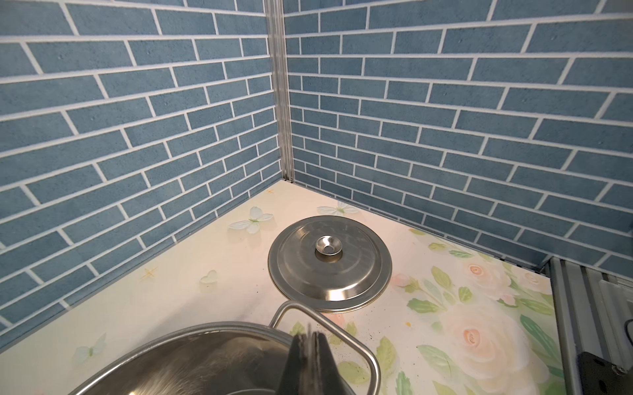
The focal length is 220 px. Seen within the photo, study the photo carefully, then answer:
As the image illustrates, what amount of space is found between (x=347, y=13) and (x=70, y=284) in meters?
0.744

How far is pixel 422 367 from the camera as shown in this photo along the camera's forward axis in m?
0.321

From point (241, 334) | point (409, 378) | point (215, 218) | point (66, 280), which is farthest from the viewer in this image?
point (215, 218)

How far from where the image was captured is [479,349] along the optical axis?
338 millimetres

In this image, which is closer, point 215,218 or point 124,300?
point 124,300

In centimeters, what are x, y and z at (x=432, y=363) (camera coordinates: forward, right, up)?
(32.3, 18.1, -20.8)

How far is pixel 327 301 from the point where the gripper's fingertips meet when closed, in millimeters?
322

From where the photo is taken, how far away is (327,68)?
21.62 inches

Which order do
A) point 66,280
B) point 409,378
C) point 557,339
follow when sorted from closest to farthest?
point 409,378 < point 557,339 < point 66,280

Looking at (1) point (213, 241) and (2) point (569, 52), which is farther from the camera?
(1) point (213, 241)

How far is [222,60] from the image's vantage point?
0.503m

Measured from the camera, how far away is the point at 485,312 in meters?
0.381

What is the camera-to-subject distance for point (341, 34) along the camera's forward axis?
0.495 meters

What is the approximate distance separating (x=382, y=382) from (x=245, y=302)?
0.250 meters

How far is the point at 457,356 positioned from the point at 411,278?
0.439 ft

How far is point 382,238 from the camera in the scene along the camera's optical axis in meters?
0.521

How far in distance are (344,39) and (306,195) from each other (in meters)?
0.375

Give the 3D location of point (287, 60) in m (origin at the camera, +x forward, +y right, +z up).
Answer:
(0.598, -0.060, 0.383)

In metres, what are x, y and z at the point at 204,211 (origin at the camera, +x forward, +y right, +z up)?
(0.588, -0.278, -0.001)

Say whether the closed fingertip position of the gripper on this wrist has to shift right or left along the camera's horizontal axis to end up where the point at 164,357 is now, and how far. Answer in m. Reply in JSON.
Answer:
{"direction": "left", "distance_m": 0.124}

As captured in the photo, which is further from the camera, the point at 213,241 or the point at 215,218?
the point at 215,218

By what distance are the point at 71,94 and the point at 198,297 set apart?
36.6cm

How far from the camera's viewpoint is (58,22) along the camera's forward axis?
310 mm

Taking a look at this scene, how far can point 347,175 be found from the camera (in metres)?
0.665

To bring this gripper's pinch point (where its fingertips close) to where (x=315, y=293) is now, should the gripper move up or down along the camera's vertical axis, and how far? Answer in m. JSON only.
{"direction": "down", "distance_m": 0.091}

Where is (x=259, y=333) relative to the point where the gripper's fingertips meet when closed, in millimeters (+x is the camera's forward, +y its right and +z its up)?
(96, -43, -48)

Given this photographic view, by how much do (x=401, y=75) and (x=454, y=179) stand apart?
24.5 cm
